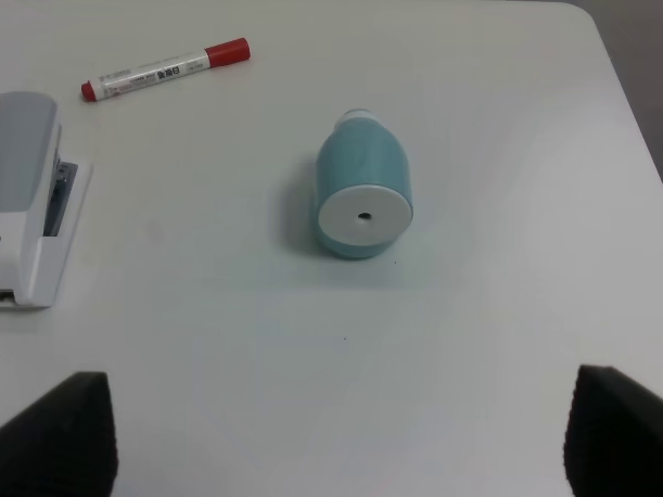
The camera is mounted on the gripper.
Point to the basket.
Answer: No basket in view, so I can't say.
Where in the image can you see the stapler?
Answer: (23, 195)
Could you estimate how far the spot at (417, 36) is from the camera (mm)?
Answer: 634 mm or so.
